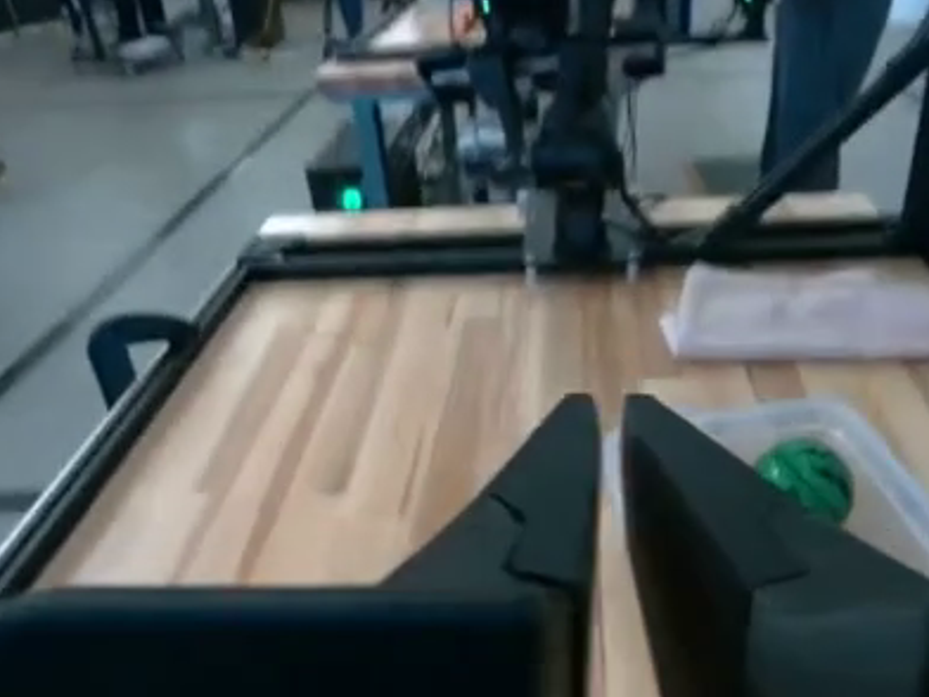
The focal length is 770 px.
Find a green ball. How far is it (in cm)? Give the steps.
Location: (799, 468)
Opposite edges: (775, 446), (852, 509)
Apparent size = √((852 - 775)² + (509 - 446)²) = 99 px
Actual size ≈ 5.7 cm
Depth = focal length · actual size / apparent size = 770 · 5.7 / 99 = 44.3 cm
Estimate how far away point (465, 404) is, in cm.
62.9
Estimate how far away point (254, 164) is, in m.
3.528
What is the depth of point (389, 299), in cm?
79.1
